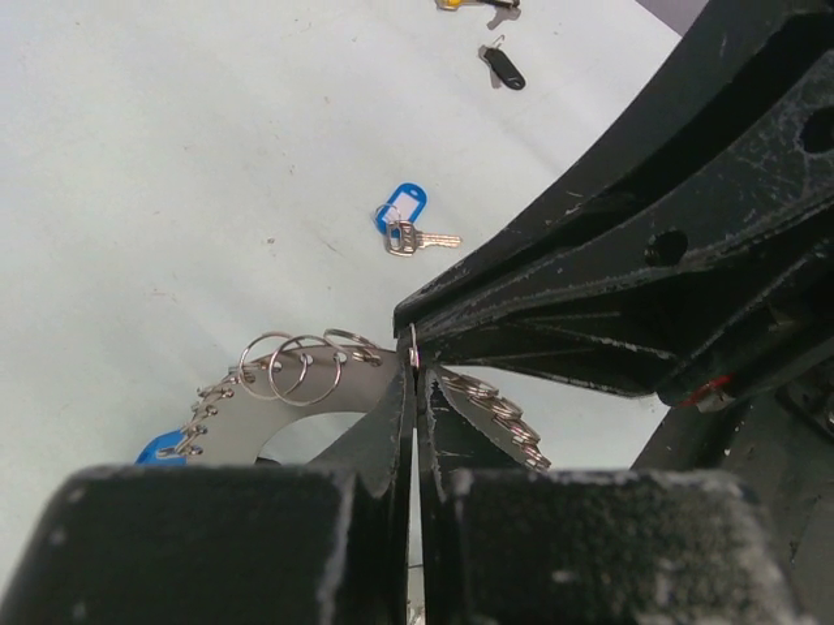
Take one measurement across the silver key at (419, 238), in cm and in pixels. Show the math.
Physical span ≈ 5.1 cm
Opposite edges: (386, 238), (460, 238)
Span in the image = 460 − 386 = 74 px
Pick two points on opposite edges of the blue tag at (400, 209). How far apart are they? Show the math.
Physical span ≈ 2.2 cm
Opposite edges: (389, 200), (414, 220)
Span in the image = √((414 − 389)² + (220 − 200)²) = 32 px
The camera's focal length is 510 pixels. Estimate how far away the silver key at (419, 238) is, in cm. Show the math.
Distance from the camera = focal length × physical span / span in the image = 510 × 5.1 / 74 = 35.1 cm
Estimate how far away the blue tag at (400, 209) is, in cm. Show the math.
Distance from the camera = focal length × physical span / span in the image = 510 × 2.2 / 32 = 35.1 cm
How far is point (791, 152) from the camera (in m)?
0.092
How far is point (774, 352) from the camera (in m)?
0.132
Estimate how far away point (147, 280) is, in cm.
27.7
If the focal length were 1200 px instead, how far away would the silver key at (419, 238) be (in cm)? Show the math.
Distance from the camera = focal length × physical span / span in the image = 1200 × 5.1 / 74 = 82.7 cm
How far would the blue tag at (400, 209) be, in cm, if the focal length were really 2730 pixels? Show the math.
Distance from the camera = focal length × physical span / span in the image = 2730 × 2.2 / 32 = 187.7 cm
